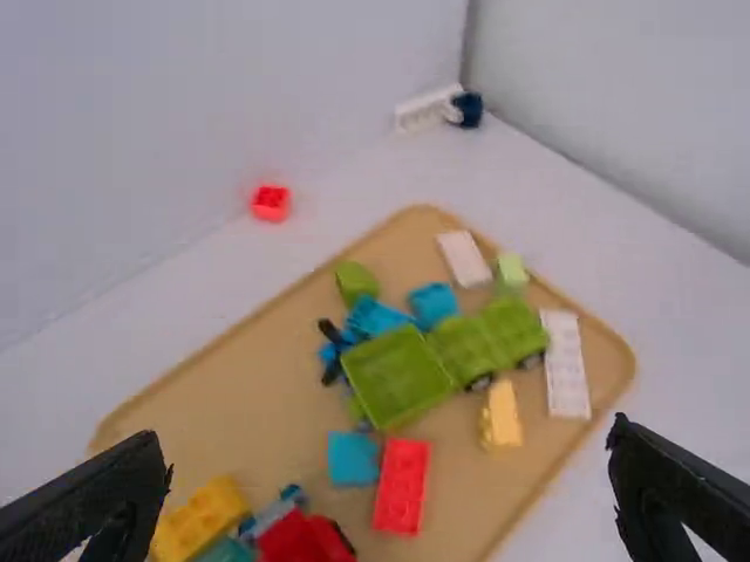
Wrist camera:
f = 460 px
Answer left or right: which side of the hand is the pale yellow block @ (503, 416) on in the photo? Right
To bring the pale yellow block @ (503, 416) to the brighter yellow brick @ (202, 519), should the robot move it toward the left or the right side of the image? Left
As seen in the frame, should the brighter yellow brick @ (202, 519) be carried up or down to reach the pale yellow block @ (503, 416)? Up
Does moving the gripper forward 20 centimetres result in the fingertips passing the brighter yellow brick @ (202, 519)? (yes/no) Yes
